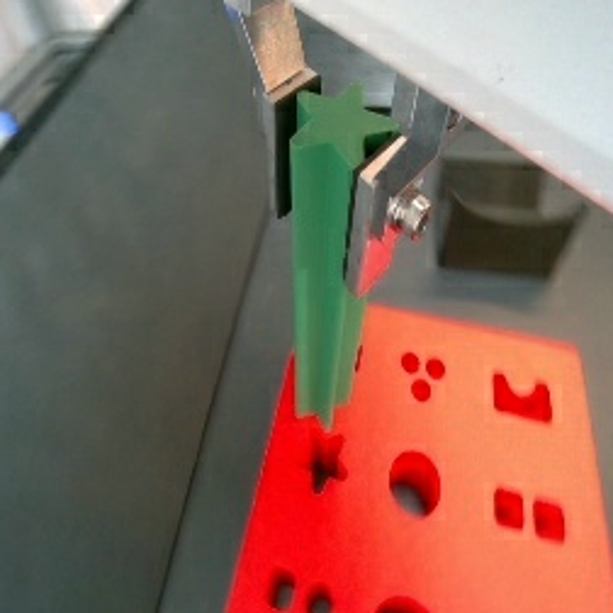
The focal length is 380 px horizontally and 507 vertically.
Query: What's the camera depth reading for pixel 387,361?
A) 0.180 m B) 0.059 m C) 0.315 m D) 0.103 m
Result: C
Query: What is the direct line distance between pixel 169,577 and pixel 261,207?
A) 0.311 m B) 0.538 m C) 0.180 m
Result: A
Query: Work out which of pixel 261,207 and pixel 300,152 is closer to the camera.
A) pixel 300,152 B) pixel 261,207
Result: A
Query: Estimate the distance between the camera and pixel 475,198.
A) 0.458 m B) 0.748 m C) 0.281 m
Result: A
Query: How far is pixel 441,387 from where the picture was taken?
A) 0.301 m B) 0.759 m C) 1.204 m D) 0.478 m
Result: A
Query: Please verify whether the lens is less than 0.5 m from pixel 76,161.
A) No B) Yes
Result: B
